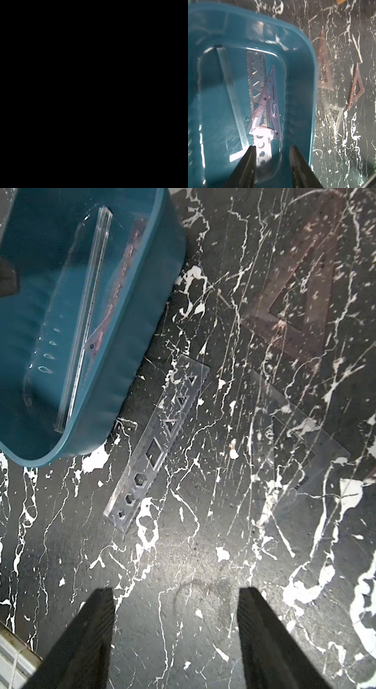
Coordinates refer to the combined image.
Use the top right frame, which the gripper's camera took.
Question: In a straight line, how far is the purple triangle at (272, 97) from the fingertips (cm)?
Answer: 10.2 centimetres.

